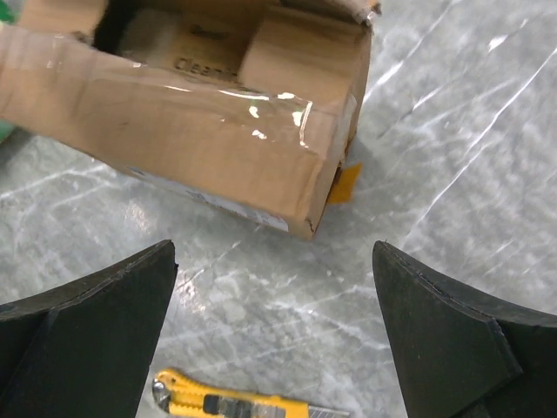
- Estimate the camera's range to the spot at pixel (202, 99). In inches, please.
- It's 6.9 inches away.
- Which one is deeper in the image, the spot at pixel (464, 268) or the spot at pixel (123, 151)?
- The spot at pixel (464, 268) is more distant.
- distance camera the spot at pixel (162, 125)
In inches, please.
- The camera is 6.9 inches from the spot at pixel (162, 125).
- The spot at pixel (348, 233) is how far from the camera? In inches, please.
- The spot at pixel (348, 233) sits about 11.6 inches away.
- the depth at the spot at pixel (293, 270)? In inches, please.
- 11.5 inches or so.
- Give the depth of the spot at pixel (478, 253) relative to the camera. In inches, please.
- About 11.0 inches.
